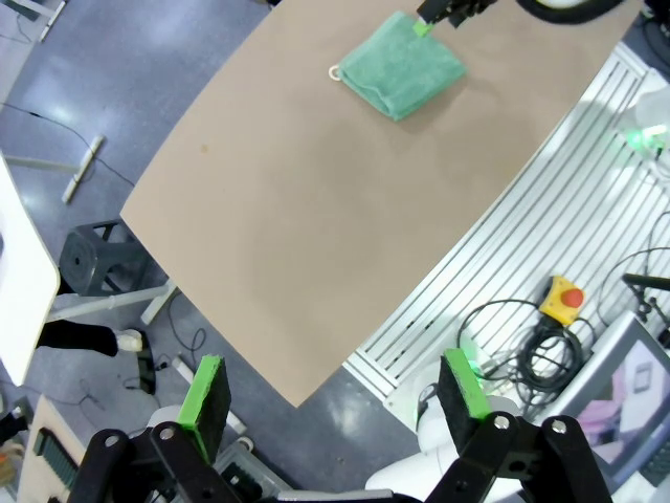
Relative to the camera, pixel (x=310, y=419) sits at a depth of 166.9 centimetres.
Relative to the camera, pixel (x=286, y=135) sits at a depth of 69.3 centimetres.
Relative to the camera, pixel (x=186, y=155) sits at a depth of 74.6 centimetres.
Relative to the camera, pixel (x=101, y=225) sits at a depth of 161.1 centimetres.
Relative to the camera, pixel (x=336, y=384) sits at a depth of 163.2 centimetres.
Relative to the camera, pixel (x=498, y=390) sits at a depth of 70.0 centimetres.
